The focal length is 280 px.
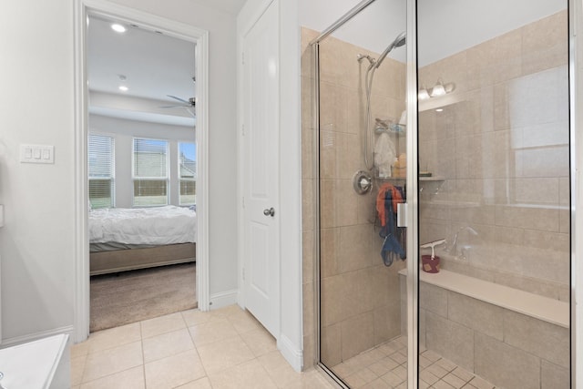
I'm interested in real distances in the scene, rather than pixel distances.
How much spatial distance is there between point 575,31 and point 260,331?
221 cm

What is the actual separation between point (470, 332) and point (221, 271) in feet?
6.21

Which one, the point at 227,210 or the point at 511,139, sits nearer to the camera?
the point at 511,139

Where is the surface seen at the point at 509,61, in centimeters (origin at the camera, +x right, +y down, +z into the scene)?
(119, -72, 152)

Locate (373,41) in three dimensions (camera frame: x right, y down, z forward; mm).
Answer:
(433, -813, 1479)

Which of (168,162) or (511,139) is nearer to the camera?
(511,139)

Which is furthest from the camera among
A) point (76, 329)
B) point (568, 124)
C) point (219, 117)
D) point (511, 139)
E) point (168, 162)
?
point (168, 162)

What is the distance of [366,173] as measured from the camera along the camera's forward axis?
5.07ft

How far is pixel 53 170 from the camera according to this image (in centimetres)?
190

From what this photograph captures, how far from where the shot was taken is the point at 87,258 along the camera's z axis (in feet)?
6.67

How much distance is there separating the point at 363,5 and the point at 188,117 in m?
5.29

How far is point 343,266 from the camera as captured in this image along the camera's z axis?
165 centimetres

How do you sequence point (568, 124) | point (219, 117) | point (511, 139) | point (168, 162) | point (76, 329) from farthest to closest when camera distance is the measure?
point (168, 162) > point (219, 117) > point (76, 329) > point (511, 139) > point (568, 124)

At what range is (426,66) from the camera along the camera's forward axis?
136cm

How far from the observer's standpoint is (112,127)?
5.90 m

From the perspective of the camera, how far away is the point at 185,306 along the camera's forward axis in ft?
8.28

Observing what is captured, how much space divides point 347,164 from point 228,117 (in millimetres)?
1379

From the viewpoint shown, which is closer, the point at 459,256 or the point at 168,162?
the point at 459,256

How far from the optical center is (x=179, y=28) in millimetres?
2303

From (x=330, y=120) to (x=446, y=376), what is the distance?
5.00ft

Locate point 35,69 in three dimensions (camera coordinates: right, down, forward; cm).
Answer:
(-169, -82, 184)

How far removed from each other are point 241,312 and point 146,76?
12.7ft

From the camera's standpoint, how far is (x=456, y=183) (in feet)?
5.16
